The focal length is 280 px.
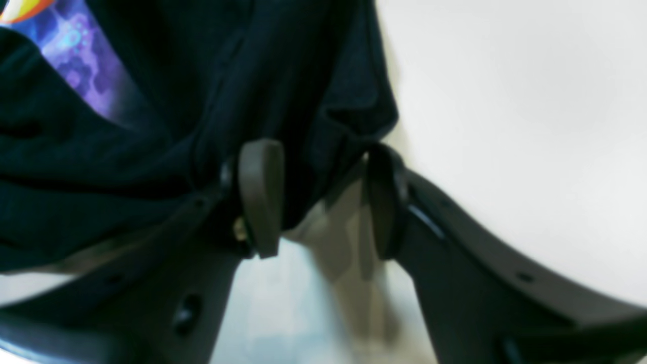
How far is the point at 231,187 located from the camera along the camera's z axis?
86 mm

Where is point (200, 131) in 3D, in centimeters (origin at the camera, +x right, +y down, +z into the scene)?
(-5.2, -2.2, 11.8)

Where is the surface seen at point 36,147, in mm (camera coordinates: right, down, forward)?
(-137, -17, 129)

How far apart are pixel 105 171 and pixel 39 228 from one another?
4.9 centimetres

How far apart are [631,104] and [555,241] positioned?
0.192ft

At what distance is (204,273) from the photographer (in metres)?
0.076

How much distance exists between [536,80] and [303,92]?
9.3 cm

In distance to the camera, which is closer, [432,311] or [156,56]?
[432,311]

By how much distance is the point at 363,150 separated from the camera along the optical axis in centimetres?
10.6

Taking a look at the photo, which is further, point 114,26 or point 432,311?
point 114,26

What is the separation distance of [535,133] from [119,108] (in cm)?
17.8

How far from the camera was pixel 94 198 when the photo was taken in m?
0.127

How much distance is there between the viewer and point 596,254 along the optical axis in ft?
0.343

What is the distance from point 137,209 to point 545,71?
0.181m

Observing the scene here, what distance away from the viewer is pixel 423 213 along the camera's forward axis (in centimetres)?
7.7

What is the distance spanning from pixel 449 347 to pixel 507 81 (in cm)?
10.2

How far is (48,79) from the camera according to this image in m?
0.131

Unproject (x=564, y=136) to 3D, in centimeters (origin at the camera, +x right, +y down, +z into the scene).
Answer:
(9.4, -1.8, 10.7)

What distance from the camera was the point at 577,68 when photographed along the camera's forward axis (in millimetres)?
107

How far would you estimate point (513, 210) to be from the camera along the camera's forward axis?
0.111m
